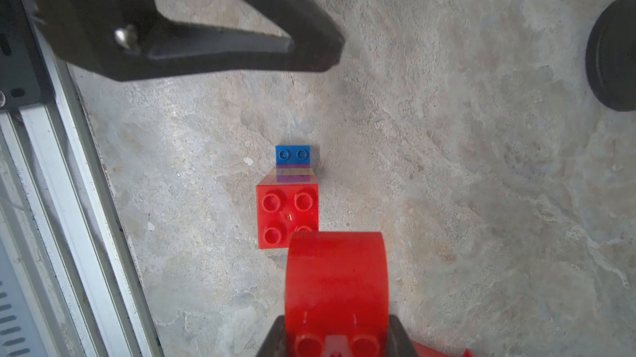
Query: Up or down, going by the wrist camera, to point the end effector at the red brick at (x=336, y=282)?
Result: up
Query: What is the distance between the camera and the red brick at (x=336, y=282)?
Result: 8.4 cm
